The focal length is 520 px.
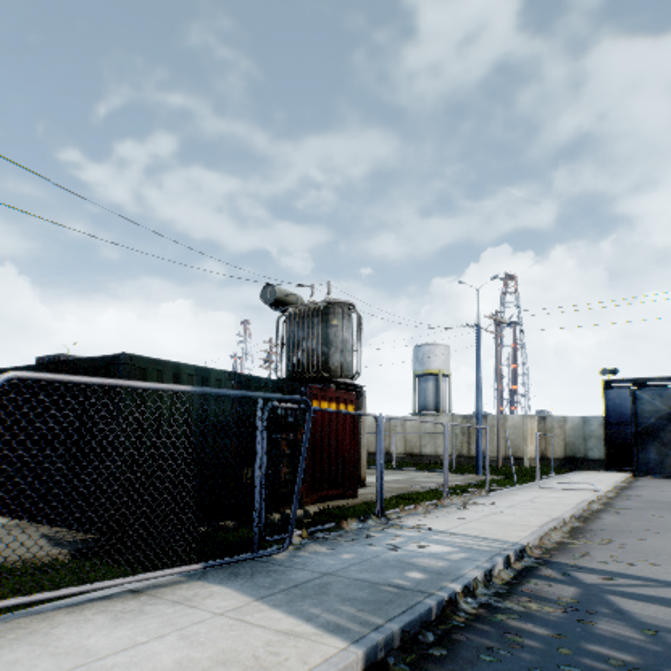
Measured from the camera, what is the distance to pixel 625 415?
33784 millimetres

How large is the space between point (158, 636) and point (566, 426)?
36218 millimetres

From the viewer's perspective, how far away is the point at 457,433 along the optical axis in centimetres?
3610

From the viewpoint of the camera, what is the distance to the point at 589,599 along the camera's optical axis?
592cm

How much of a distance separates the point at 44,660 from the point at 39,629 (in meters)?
0.69

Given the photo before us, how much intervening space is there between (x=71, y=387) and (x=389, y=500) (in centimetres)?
831

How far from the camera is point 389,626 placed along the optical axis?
4.30 metres

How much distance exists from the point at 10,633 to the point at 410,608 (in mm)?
3514

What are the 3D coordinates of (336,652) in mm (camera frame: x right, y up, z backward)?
(6, -2453, -3721)

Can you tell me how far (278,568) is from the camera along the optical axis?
6220 mm

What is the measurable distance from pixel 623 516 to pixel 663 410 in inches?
929

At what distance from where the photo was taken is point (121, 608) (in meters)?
4.57

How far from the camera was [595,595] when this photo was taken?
605cm

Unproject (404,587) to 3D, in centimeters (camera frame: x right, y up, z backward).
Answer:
(77, -285, -551)

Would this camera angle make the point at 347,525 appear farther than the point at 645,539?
No

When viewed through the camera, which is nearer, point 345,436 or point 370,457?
point 345,436

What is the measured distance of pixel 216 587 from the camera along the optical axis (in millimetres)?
5322

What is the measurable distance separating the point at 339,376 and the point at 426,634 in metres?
13.1

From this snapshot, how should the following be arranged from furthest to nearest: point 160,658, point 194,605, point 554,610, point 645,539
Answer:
point 645,539, point 554,610, point 194,605, point 160,658

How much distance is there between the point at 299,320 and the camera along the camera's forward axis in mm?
18893

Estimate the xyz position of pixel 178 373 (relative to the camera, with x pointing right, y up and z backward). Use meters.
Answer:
(-2.90, -0.76, -9.41)

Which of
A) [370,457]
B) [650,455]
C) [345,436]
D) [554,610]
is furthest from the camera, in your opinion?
[370,457]

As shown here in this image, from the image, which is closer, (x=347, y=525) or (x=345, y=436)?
(x=347, y=525)
